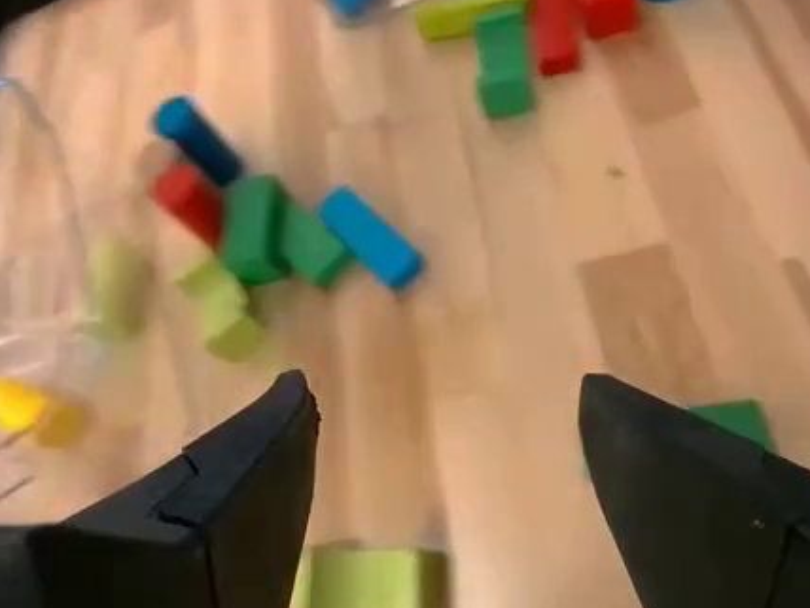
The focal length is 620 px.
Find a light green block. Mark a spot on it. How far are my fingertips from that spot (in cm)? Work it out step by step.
Where the fingertips would meet: pixel (449, 407), depth ~ 11.0 cm
Light green block: pixel (447, 12), depth ~ 39.9 cm
Forward = object depth - fingertip depth = 39.9 - 11.0 = 28.9 cm
Right of the fingertips ~ 2.6 cm
Down from the fingertips ~ -20.7 cm
Straight-line distance = sqrt(forward**2 + right**2 + down**2) = sqrt(28.9**2 + 2.6**2 + (-20.7)**2) = 35.6 cm
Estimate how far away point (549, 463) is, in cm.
28.3
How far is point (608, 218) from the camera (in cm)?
32.4
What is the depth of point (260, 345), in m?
0.363
